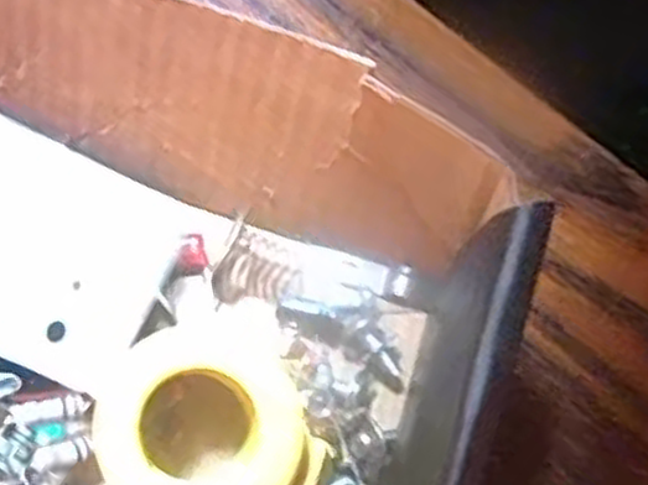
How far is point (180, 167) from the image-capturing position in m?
0.175

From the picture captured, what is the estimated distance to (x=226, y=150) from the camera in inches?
6.67

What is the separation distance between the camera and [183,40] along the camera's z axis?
0.515 feet

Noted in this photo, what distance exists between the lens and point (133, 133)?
0.172m

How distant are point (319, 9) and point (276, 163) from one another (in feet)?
0.162

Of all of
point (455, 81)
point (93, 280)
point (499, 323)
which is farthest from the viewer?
point (455, 81)

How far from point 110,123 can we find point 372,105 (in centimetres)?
5.2

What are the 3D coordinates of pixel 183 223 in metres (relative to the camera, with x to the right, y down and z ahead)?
(-0.028, -0.004, 0.175)

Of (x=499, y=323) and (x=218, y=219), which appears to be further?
(x=218, y=219)

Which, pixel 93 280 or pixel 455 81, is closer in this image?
pixel 93 280

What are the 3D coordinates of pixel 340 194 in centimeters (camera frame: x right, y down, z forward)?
(0.2, -0.8, 16.8)

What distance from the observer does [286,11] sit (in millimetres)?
200

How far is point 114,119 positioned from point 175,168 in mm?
15

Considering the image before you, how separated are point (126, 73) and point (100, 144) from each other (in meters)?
0.018

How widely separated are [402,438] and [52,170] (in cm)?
8.2

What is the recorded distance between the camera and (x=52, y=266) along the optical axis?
0.531 ft

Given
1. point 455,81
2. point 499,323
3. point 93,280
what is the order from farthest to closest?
point 455,81
point 93,280
point 499,323

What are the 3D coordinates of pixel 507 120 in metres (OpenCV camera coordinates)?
(0.036, -0.024, 0.199)

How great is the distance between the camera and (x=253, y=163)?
170 mm

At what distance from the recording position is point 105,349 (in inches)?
6.19

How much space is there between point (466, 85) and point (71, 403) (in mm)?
107

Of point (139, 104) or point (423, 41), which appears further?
point (423, 41)

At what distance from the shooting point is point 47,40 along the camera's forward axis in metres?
0.162
